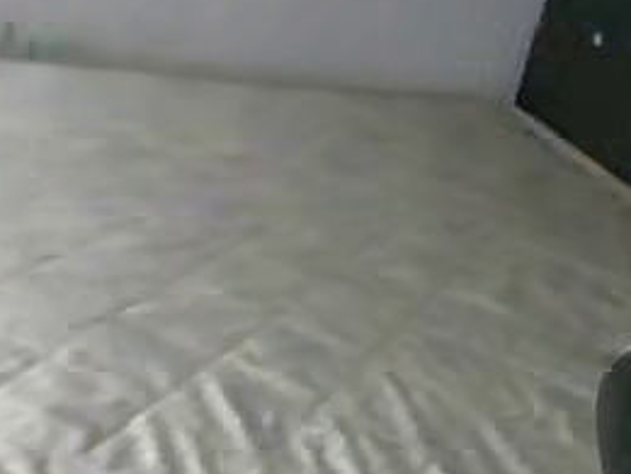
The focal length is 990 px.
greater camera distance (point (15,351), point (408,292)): Point (408,292)
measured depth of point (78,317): 31.5 inches
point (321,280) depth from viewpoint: 37.6 inches
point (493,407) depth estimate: 32.3 inches
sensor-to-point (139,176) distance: 42.6 inches
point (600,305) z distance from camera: 41.2 inches
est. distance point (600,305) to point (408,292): 8.6 inches
